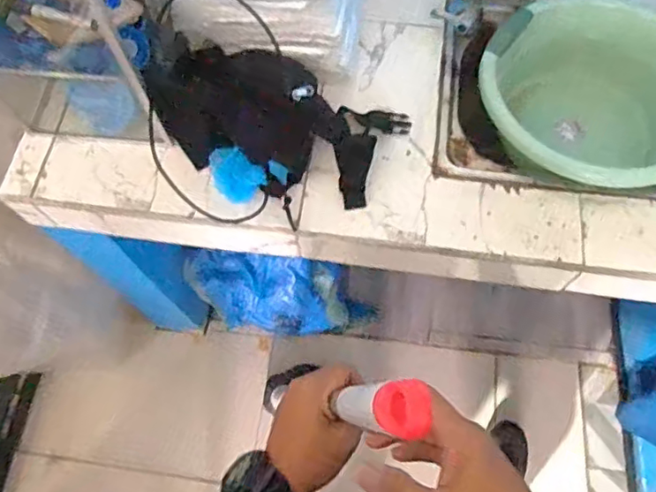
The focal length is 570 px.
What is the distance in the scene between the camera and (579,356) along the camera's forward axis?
1.54 meters

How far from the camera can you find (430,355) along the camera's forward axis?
158.9 cm

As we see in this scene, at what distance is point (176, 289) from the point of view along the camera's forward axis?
131.4 cm

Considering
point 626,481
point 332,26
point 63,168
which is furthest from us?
point 626,481

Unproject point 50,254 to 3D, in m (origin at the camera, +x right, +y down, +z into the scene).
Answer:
(-0.537, 0.011, 1.123)

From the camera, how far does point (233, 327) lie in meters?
1.39

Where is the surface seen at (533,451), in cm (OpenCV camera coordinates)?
(51.3, 50.3, 149.3)

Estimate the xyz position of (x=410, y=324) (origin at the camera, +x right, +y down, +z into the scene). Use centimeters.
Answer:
(22.5, 20.6, 160.1)

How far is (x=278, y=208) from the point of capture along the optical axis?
32.19 inches

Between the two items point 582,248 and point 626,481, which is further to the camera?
point 626,481

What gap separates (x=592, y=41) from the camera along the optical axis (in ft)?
3.07

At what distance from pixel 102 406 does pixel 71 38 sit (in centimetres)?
111.8

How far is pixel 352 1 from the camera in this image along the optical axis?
85.1 cm

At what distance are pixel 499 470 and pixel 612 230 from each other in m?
0.52

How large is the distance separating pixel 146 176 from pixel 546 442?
1199 millimetres

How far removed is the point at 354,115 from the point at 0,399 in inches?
45.69

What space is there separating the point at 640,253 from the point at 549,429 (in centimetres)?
85.1

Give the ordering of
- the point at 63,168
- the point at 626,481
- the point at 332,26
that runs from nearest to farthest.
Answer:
1. the point at 332,26
2. the point at 63,168
3. the point at 626,481

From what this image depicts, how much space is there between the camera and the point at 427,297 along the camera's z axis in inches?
62.46

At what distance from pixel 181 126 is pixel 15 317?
1.975 feet

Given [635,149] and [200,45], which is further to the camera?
[635,149]

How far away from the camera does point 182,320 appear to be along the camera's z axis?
55.84 inches

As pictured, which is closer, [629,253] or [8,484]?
[629,253]
